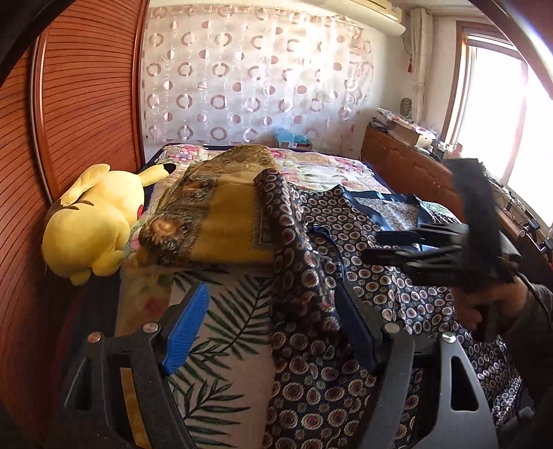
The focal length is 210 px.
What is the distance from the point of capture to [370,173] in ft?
4.497

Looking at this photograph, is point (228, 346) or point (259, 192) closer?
point (228, 346)

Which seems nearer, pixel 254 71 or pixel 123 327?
pixel 123 327

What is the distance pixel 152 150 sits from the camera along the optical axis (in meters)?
1.762

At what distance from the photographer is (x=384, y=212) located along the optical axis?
1.258ft

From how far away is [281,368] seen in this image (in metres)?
0.145

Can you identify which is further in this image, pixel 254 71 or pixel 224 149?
pixel 254 71

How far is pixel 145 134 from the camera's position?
1.642m

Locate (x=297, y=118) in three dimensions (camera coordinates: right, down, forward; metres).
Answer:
(0.256, -1.099, 1.850)

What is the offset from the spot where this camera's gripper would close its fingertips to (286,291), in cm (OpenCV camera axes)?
(1.3, 1.4, 4.3)

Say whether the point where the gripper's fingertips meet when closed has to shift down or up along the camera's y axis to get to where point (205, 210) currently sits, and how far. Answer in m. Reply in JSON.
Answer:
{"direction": "up", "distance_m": 0.061}

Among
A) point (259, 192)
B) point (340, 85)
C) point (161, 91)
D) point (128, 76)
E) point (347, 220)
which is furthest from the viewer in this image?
point (340, 85)

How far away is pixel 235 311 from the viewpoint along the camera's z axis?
19.6cm

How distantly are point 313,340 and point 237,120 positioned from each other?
199.5cm

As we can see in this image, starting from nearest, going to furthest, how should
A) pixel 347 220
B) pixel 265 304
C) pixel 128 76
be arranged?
pixel 265 304, pixel 347 220, pixel 128 76

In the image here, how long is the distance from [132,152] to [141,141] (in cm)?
10.2

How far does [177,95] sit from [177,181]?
1.787 meters

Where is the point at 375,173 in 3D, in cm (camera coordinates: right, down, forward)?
(77.5, -43.1, 140.3)

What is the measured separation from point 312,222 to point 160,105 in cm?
198.1

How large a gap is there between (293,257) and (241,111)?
6.324ft

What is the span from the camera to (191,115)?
1649mm

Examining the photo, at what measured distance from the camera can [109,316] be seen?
35.2cm

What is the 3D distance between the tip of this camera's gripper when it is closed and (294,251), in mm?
62

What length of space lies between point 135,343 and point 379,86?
255.7 cm

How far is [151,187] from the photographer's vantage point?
2.423 feet

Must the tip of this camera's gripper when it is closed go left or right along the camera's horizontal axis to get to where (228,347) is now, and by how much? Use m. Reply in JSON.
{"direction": "left", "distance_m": 0.037}

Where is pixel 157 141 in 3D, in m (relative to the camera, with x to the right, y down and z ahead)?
(-1.098, -0.882, 1.722)
